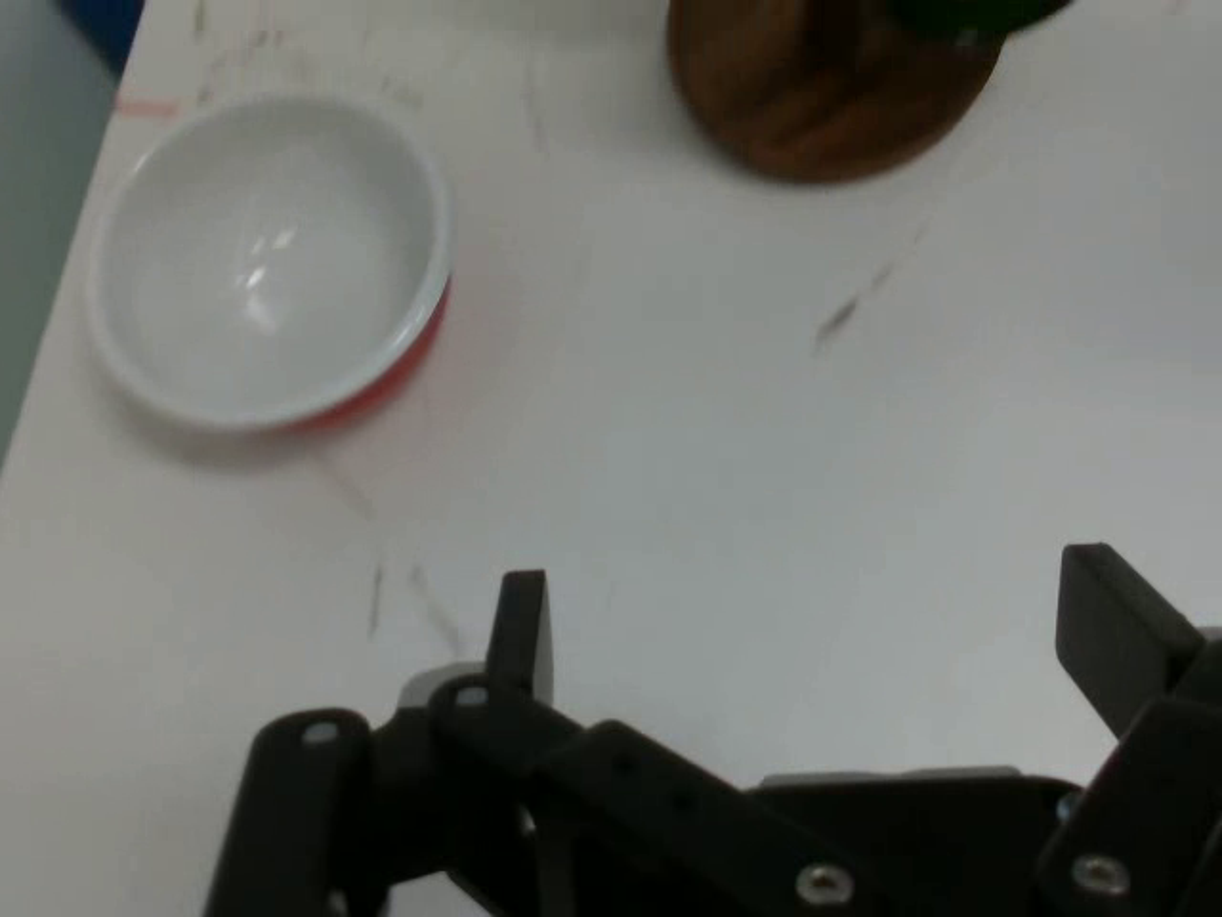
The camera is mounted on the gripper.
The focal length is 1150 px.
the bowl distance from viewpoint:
19.6 inches
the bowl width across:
5.6 inches
